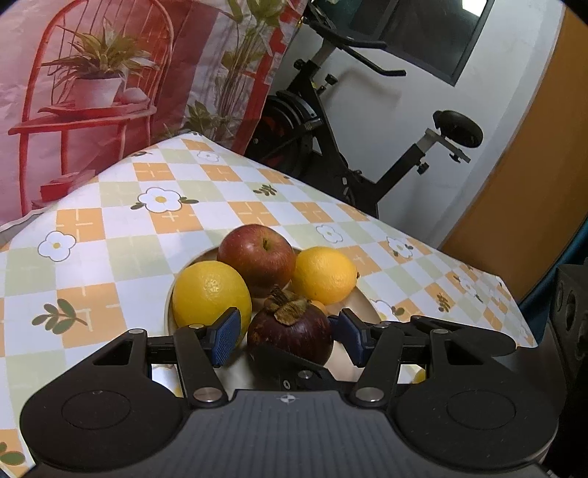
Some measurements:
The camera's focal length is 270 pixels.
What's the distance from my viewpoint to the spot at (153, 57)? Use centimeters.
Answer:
roughly 54.8 centimeters
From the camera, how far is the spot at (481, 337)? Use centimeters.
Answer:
roughly 13.7 centimeters
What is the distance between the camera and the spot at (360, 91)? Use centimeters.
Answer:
roughly 117.5 centimeters
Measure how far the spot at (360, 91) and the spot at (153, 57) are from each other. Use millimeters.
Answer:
roughly 995 millimeters
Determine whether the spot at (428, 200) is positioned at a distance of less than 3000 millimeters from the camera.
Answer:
yes
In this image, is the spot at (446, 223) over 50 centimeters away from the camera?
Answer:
yes
